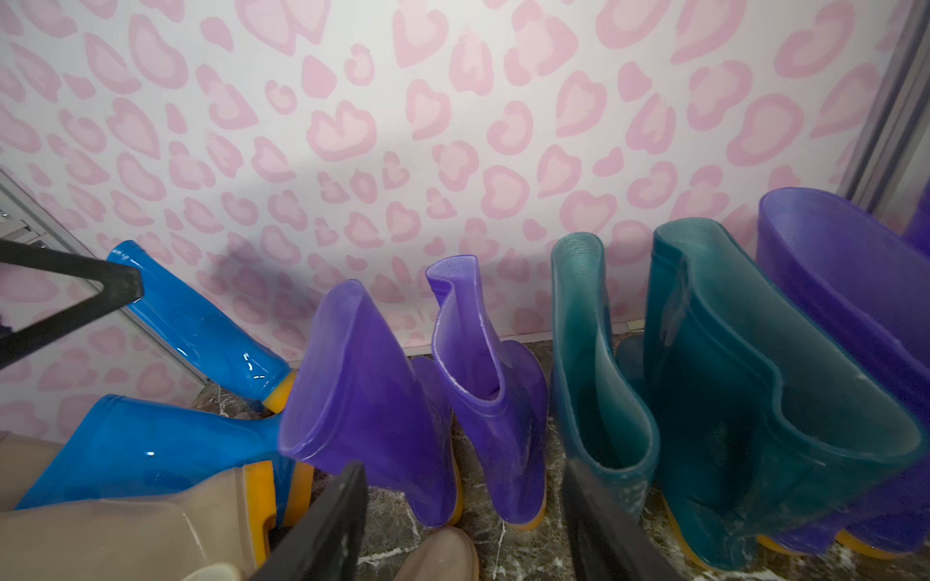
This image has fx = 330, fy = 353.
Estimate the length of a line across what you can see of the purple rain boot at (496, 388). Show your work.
Actual size ≈ 27.3 cm
Edges: (441, 260), (545, 500)
Size in pixels = √((545 − 441)² + (500 − 260)²) = 262 px
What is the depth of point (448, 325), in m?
0.246
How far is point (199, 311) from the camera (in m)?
0.432
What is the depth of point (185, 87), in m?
0.427
